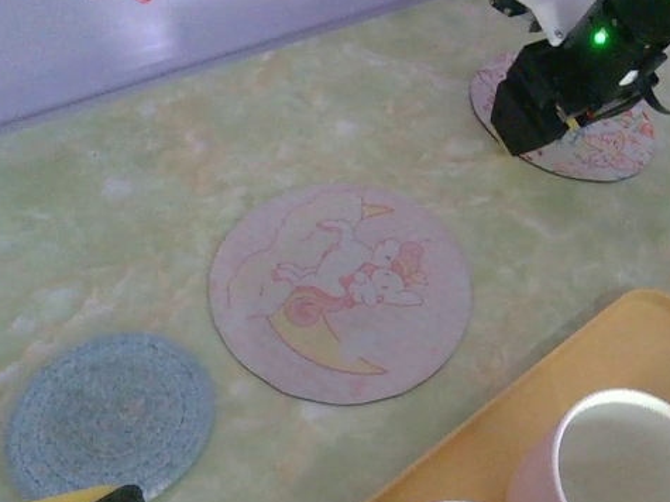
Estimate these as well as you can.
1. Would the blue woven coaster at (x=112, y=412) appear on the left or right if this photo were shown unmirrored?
left
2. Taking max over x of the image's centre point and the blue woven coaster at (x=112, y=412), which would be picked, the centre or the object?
the centre
